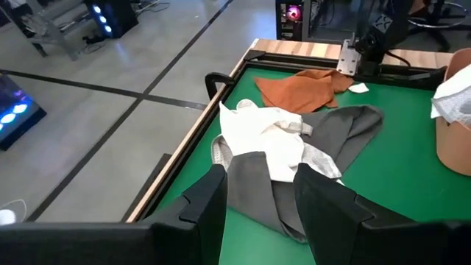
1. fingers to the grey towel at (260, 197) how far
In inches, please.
13.9 in
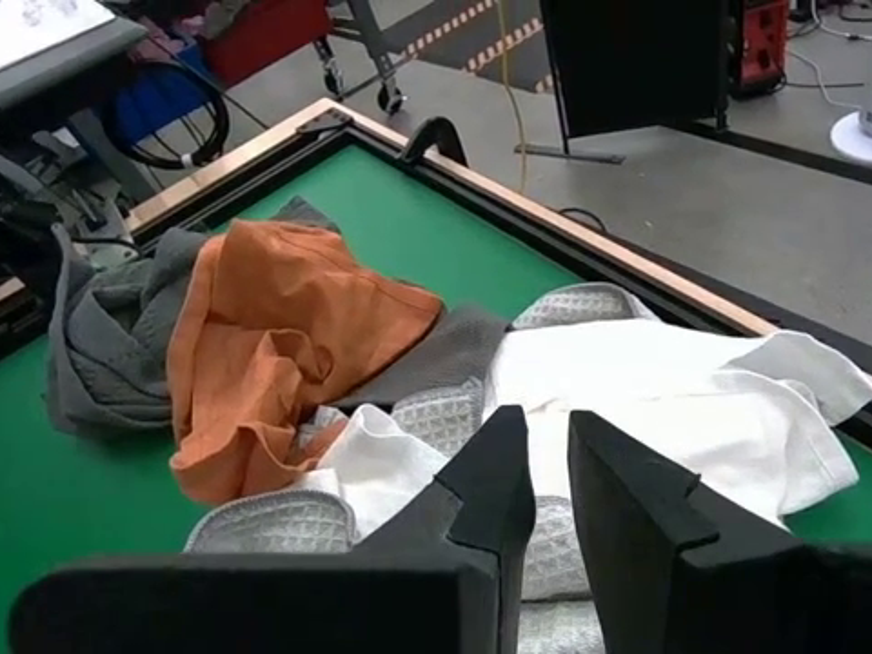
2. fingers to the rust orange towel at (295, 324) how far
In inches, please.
12.9 in
